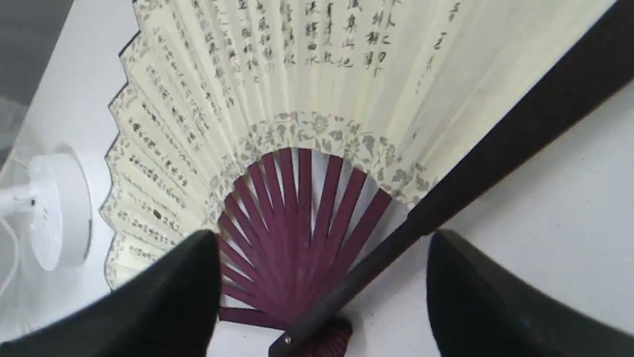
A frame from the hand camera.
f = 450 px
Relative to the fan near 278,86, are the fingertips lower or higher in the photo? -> Lower.
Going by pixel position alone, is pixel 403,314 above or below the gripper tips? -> Below.
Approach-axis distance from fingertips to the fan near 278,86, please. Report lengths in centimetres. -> 16.2 centimetres.
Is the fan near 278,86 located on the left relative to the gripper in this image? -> Yes.
